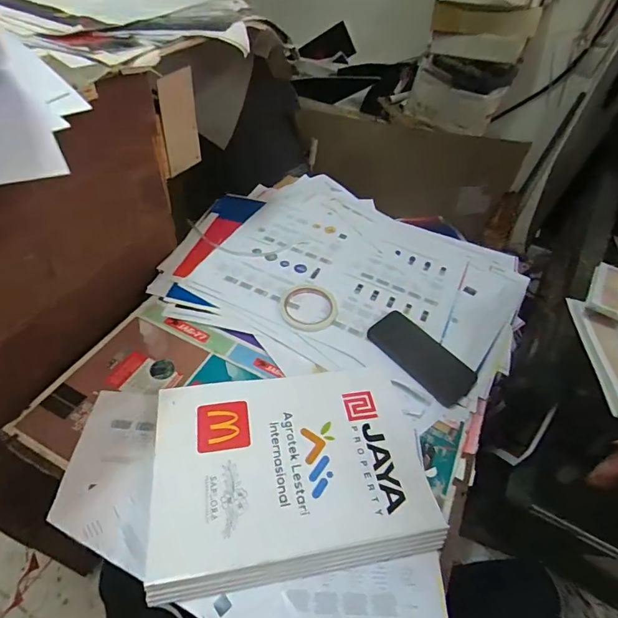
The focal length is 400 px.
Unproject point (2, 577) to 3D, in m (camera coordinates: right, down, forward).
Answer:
(-0.746, 0.654, 0.983)

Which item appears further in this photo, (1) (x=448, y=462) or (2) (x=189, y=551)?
(1) (x=448, y=462)

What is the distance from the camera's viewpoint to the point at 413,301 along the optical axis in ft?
2.34

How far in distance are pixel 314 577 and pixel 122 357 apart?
393mm

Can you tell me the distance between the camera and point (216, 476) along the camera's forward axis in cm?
46.3

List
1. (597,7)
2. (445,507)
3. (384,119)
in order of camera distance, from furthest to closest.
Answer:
(384,119) > (597,7) > (445,507)

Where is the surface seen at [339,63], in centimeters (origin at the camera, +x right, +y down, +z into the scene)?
(15.5, -123.0, 202.8)

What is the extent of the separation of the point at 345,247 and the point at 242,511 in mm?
521

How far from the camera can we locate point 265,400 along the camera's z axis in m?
0.54

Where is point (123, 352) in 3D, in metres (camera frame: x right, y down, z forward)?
(-0.279, 0.066, 0.606)

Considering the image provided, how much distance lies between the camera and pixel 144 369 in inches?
23.34

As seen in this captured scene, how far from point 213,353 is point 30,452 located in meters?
0.26

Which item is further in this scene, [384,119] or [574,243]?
[384,119]

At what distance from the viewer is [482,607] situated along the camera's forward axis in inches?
24.15

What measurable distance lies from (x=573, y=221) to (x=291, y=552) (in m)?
0.86

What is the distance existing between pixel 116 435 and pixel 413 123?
1.80 m

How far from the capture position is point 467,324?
0.68 m

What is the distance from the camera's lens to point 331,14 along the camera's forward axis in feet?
6.39

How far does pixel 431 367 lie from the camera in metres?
0.62

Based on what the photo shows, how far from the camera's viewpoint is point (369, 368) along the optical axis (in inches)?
24.28

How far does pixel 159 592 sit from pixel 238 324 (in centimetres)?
36.8

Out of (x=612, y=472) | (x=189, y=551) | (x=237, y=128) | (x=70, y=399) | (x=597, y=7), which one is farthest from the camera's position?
(x=597, y=7)
